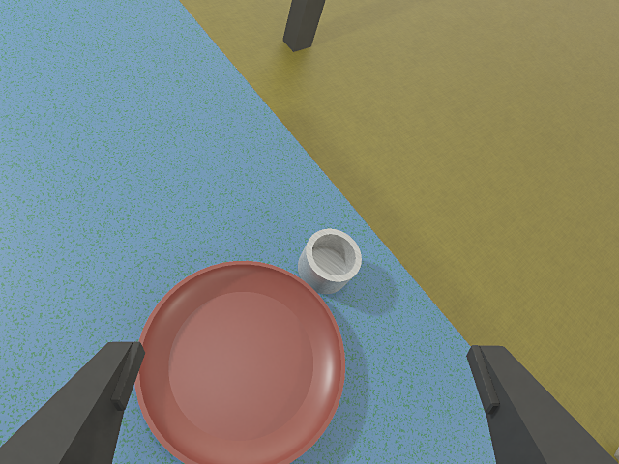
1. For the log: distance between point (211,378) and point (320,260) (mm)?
119
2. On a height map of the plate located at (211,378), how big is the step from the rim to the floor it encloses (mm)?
14
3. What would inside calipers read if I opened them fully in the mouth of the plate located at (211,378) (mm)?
130
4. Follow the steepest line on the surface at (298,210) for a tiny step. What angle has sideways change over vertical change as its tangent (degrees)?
90
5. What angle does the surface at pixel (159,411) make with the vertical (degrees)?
52
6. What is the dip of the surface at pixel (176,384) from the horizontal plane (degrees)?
0
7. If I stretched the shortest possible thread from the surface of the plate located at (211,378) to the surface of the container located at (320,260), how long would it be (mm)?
6
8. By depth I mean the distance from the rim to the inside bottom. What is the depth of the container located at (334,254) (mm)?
21
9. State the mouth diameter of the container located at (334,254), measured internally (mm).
35
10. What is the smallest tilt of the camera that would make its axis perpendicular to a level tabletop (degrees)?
33
